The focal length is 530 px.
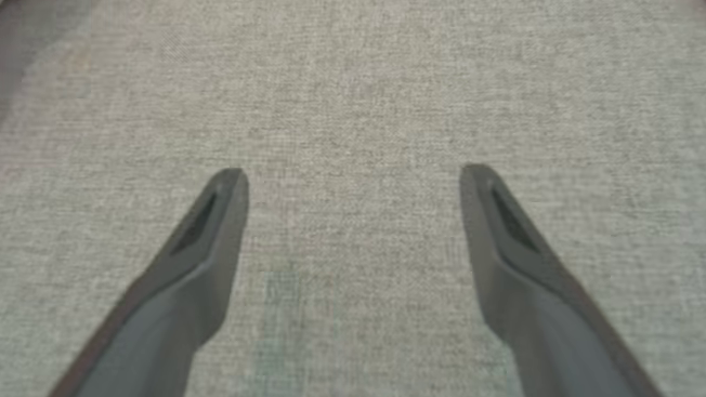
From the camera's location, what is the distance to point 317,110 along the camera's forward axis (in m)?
0.145

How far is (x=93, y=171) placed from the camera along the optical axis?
143 millimetres

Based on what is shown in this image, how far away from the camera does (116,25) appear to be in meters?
0.172

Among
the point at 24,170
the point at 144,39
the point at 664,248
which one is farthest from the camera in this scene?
the point at 144,39

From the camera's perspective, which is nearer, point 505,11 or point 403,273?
point 403,273

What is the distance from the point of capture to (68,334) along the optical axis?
0.123 m

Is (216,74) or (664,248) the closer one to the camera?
(664,248)

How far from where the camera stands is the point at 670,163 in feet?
0.421

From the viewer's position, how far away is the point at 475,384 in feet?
0.365

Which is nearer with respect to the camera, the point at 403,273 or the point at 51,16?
the point at 403,273

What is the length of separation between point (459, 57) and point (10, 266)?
0.131m

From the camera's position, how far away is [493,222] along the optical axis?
8.8cm

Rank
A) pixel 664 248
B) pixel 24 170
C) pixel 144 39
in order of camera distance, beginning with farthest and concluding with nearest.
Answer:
pixel 144 39 → pixel 24 170 → pixel 664 248

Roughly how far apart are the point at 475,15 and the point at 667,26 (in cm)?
5.3

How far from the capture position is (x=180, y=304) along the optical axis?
77mm

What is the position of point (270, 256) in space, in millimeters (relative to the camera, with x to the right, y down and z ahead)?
(-20, 14, 127)

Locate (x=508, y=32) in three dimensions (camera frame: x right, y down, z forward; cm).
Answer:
(4.5, -4.8, 15.2)

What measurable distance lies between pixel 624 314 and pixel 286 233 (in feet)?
0.246

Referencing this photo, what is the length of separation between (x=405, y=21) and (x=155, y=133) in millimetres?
82

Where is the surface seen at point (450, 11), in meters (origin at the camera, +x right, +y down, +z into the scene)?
(0.030, -0.058, 0.159)

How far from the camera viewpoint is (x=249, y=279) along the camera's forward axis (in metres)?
0.125

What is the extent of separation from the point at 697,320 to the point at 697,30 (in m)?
0.084
